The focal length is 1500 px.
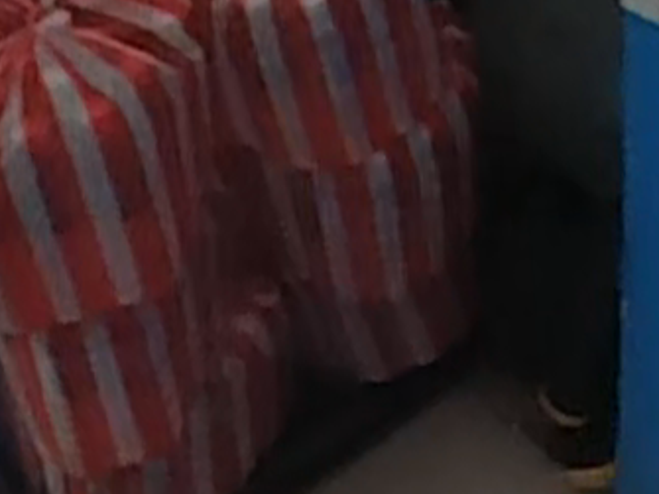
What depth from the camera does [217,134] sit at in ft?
4.88

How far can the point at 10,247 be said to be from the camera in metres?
1.35

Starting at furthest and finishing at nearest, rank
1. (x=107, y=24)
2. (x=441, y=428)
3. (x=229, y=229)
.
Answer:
1. (x=441, y=428)
2. (x=229, y=229)
3. (x=107, y=24)

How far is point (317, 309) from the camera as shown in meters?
1.72

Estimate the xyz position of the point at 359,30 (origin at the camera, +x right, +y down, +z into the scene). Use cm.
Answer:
(2.8, -20.8, 143.4)

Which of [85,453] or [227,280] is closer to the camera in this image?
[85,453]

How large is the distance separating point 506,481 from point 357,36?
602 mm

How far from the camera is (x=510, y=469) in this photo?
176.6 cm

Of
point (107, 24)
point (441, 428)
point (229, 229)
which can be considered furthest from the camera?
point (441, 428)

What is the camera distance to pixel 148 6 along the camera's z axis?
1.40 m

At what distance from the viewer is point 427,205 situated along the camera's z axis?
164.3cm

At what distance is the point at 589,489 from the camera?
174.5 centimetres

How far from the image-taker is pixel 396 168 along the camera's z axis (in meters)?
1.58

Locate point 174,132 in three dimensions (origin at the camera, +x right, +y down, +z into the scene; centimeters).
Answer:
(-14.2, -10.4, 136.8)

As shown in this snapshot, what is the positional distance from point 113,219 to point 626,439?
2.277ft

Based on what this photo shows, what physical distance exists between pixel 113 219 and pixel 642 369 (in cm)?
62.8

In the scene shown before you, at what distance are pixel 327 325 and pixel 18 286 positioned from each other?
46.1 centimetres

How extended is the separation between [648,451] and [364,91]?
53.5 cm

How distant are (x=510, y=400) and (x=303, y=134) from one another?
18.34 inches

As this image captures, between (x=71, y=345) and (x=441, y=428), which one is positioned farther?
(x=441, y=428)

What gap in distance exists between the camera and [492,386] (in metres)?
1.79

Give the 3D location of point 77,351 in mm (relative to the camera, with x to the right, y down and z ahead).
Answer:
(-241, 100, 1443)
